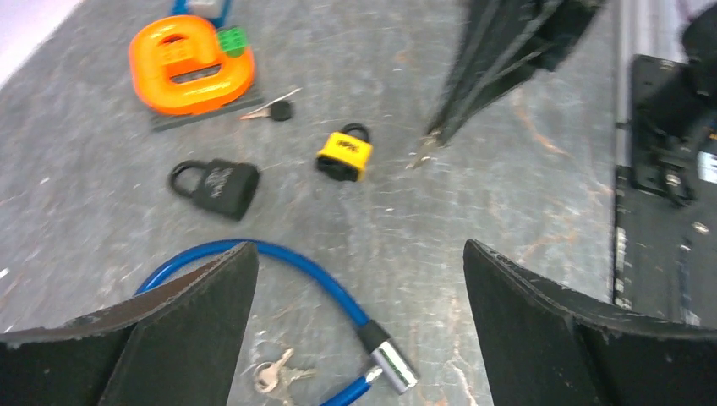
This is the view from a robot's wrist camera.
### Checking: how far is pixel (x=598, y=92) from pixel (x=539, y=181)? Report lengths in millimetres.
159

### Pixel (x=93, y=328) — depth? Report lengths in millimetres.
68

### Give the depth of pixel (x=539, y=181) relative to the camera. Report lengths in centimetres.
39.1

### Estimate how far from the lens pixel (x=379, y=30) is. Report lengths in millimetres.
482

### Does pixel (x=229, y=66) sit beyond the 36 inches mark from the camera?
Nope

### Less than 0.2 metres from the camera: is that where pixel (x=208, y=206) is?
Nope

